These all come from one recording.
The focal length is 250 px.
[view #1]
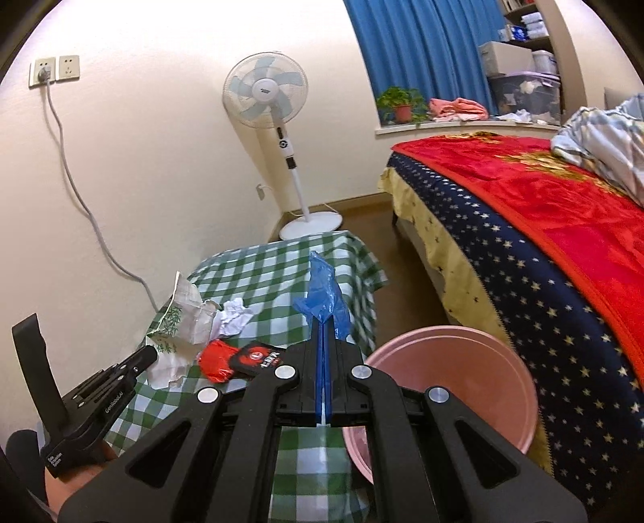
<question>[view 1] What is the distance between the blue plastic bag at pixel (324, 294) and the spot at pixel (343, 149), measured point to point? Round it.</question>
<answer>about 152 cm</answer>
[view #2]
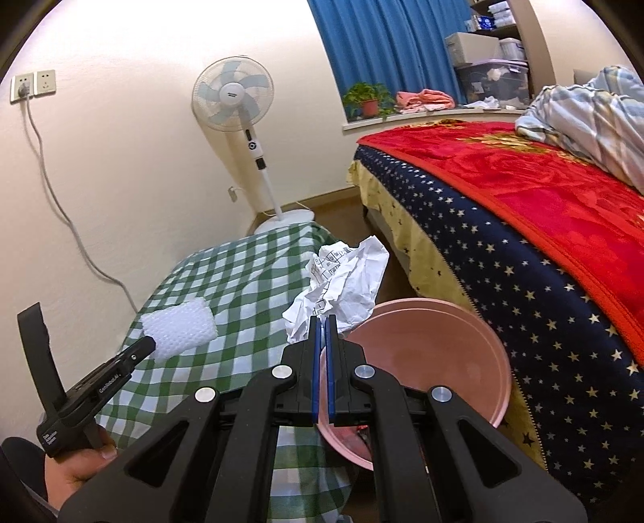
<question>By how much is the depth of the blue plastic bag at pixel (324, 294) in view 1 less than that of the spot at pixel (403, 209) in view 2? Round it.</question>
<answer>39 cm</answer>
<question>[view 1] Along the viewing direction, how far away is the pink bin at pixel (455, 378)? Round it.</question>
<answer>about 33 cm</answer>
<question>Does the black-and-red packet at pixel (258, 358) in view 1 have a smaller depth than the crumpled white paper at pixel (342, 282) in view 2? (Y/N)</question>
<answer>N</answer>
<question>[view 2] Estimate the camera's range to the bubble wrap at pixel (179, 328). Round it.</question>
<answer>about 23 cm</answer>
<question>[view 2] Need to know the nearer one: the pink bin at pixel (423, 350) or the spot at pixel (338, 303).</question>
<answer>the spot at pixel (338, 303)</answer>
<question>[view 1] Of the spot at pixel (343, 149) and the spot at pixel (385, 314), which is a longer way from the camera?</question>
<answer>the spot at pixel (343, 149)</answer>
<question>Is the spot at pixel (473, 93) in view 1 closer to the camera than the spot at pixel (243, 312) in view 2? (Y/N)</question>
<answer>N</answer>
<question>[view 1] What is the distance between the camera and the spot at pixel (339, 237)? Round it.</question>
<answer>about 59 cm</answer>
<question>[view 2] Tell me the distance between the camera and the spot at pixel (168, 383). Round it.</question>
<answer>about 31 cm</answer>
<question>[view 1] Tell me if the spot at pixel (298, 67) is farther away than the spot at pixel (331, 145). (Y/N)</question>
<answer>N</answer>
